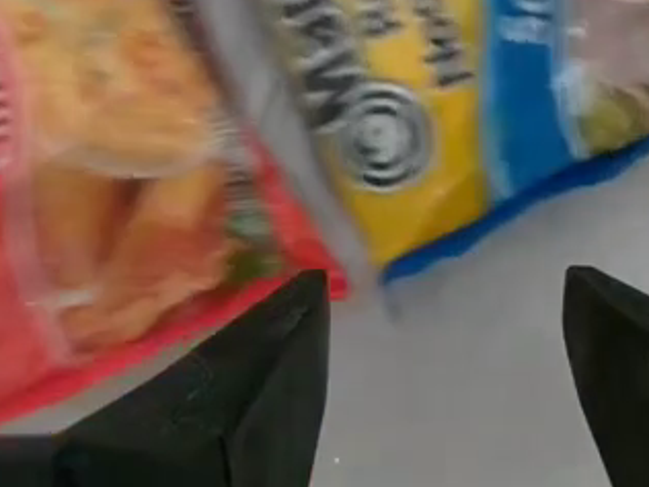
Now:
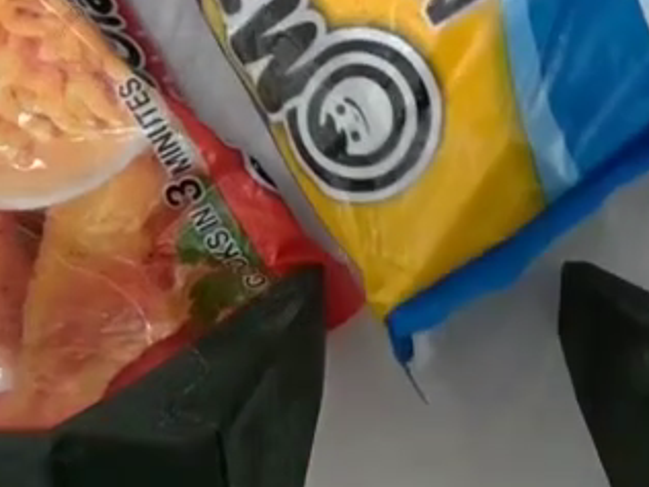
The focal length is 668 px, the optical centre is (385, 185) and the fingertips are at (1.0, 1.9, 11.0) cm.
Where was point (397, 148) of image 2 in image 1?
[403, 162]
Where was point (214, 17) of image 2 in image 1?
[287, 58]
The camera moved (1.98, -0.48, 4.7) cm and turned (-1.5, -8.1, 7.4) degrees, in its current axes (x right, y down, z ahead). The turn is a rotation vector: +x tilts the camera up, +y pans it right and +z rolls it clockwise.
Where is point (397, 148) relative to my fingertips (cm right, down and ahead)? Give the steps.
Same point in image 1: (403, 162)
Lens distortion: small
Without the rotation = (403, 162) rotated by (1.5, 8.1, -7.4) degrees = (494, 136)
Disparity in x = 494 - 397 = 97 px
Pixels from centre = 494 - 385 = 109 px
Depth = (focal length * move right - pixels from centre * move ahead) / disparity = (668 * 1.98 - 109 * 4.7) / 97 = (1322.64 - 512.3) / 97 = 810.34 / 97 = 8.4 cm
Right of the camera = (x - centre x) * depth / focal length = (397 - 385) * 8.4 / 668 = 0.2 cm
Down from the camera = (y - centre y) * depth / focal length = (148 - 185) * 8.4 / 668 = -0.5 cm
Offset = (right, down, depth) - fingertips = (0.2, -0.5, 8.4) - (1.0, 1.9, 11.0) = (-0.8, -2.4, -2.6) cm
Between the fingers? no
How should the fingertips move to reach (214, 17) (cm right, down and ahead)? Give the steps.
Same point in image 1: (287, 58)
Lens distortion: small
Without the rotation = (287, 58) rotated by (1.5, 8.1, -7.4) degrees = (365, 49)
Disparity in x = 365 - 214 = 151 px
Pixels from centre = 365 - 385 = -20 px
Depth = (focal length * move right - pixels from centre * move ahead) / disparity = (668 * 1.98 - (-20) * 4.7) / 151 = (1322.64 - (-94)) / 151 = 1416.64 / 151 = 9.4 cm
Right of the camera = (x - centre x) * depth / focal length = (214 - 385) * 9.4 / 668 = -2.4 cm
Down from the camera = (y - centre y) * depth / focal length = (17 - 185) * 9.4 / 668 = -2.4 cm
Offset = (right, down, depth) - fingertips = (-2.4, -2.4, 9.4) - (1.0, 1.9, 11.0) = (-3.4, -4.3, -1.6) cm
Between the fingers? no
